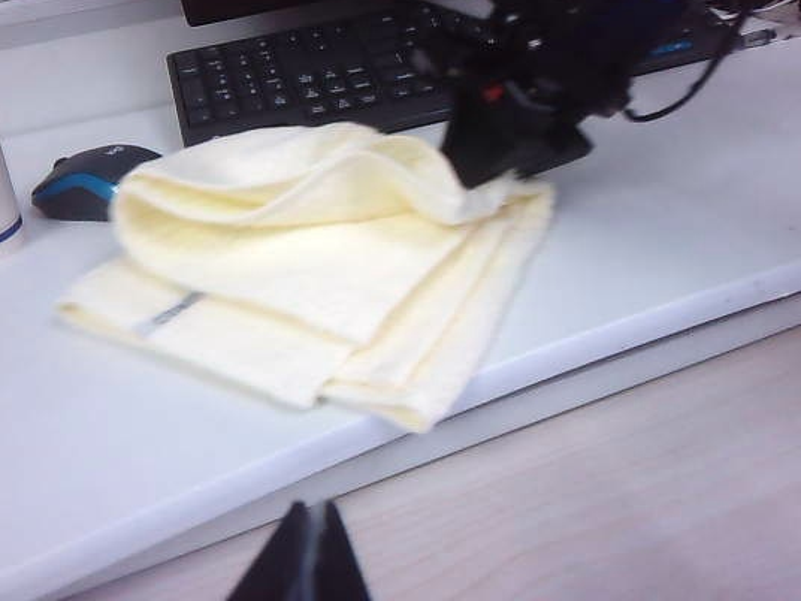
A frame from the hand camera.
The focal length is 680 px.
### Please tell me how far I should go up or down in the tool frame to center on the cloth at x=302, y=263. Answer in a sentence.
Move the gripper 8.5cm down.

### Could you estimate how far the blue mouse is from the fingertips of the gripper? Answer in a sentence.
It's 37.1cm.

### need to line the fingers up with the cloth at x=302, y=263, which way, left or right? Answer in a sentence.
I'd say left.

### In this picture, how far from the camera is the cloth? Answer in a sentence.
The depth is 32.3cm.

